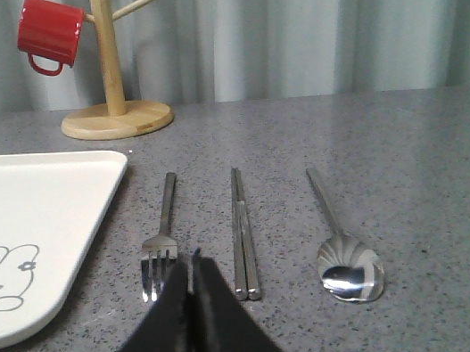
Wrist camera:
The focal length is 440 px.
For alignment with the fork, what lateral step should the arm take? Approximately 19 mm left.
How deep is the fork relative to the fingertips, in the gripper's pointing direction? 150 mm along the approach axis.
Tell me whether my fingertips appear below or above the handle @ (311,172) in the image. In the image, the fingertips are below the handle @ (311,172).
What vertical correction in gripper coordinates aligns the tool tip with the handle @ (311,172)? Go 69 mm down.
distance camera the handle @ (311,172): Somewhere near 401 mm.
